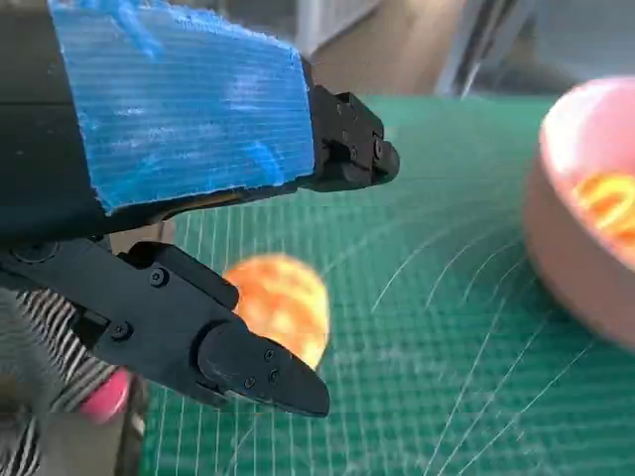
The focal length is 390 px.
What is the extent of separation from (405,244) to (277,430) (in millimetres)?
161

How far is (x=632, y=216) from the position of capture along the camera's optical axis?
0.247 m

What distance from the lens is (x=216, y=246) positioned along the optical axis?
11.22 inches

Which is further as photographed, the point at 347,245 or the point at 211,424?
the point at 347,245

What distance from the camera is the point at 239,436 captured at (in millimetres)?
209

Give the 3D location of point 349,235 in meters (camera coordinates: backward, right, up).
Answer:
(-0.300, 0.026, 0.004)

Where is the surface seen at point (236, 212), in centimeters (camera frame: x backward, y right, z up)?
(-30.6, -6.3, 2.2)

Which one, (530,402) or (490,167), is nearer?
(530,402)

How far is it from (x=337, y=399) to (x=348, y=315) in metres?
0.055

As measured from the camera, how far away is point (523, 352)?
0.252 meters

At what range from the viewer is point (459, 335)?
25.6cm

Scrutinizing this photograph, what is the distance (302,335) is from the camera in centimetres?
20.4

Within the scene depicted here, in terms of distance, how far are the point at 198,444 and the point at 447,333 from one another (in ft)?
0.540

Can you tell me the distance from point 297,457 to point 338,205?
18.5cm

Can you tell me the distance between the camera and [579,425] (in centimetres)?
22.6

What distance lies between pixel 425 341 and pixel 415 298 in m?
0.031

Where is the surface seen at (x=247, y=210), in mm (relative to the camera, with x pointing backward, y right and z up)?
(-308, -54, 24)

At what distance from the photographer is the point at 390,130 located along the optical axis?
38.4 centimetres

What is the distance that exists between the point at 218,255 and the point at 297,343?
0.109 m

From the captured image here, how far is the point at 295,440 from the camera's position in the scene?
0.690 ft

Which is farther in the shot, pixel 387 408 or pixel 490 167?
pixel 490 167
